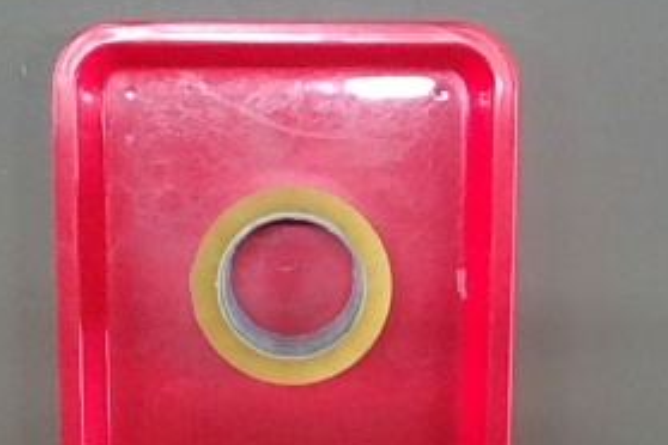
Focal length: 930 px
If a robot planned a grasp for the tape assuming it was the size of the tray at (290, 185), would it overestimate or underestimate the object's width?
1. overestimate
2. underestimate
1
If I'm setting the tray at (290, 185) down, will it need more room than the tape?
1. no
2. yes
2
